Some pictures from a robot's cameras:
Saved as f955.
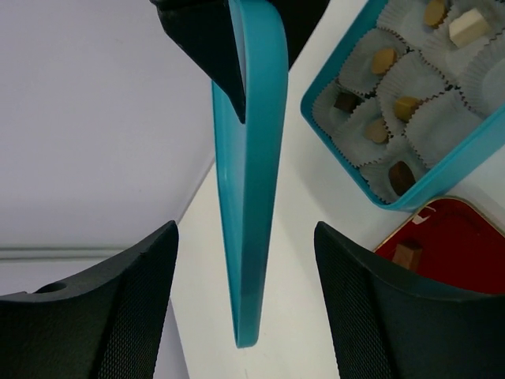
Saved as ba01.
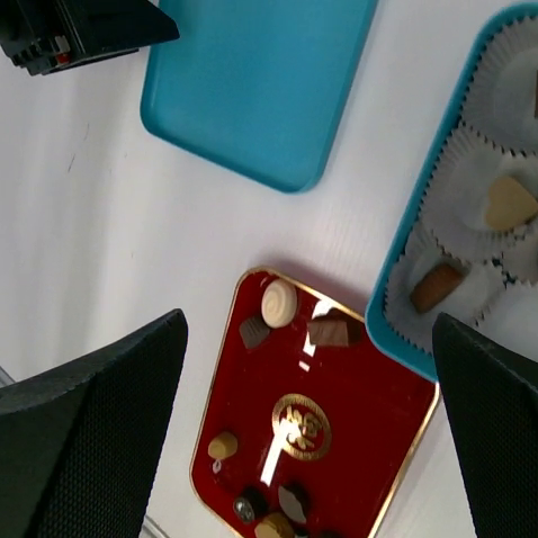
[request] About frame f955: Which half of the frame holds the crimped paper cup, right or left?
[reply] right
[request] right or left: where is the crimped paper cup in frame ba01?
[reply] right
